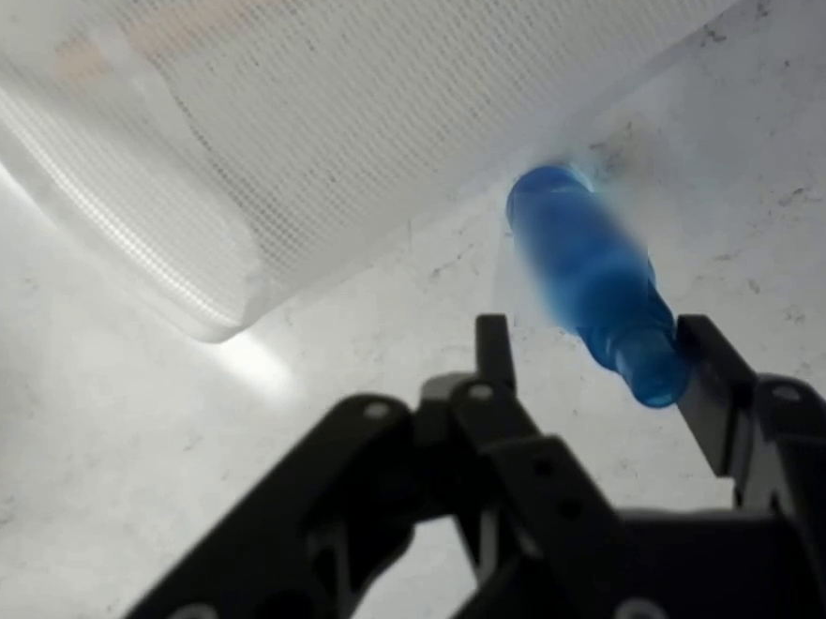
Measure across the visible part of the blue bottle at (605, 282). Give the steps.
Actual span ~ 3.0 cm
Edges: (557, 321), (643, 253)
Span in pixels = sqrt((643 - 557)**2 + (321 - 253)**2) = 110 px
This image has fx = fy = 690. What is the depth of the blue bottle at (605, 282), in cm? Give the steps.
Depth = focal length * actual span / span in pixels = 690 * 3.0 / 110 = 18.8 cm
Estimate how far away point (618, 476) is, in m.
0.324
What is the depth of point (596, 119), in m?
0.253
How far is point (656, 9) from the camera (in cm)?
23.7
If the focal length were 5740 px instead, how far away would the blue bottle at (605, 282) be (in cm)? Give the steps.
Depth = focal length * actual span / span in pixels = 5740 * 3.0 / 110 = 156.5 cm
